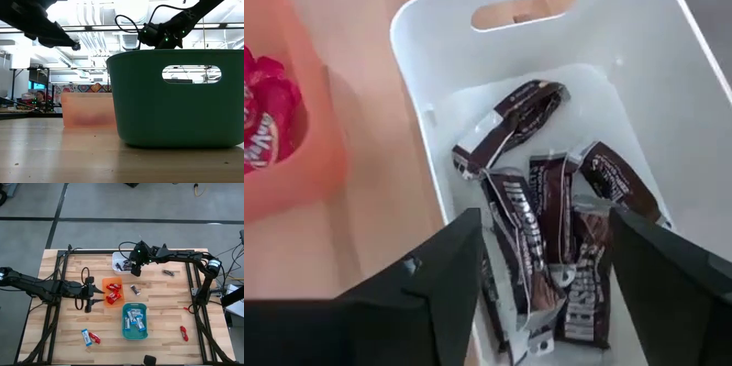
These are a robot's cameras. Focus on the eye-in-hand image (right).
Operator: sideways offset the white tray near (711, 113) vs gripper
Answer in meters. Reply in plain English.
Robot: The TCP must translate sideways to align with the white tray near (711, 113), by 0.080 meters right.
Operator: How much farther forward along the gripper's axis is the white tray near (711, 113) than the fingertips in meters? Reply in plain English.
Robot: Looking down the gripper's axis, the fingertips are behind the white tray near (711, 113) by 0.072 meters.
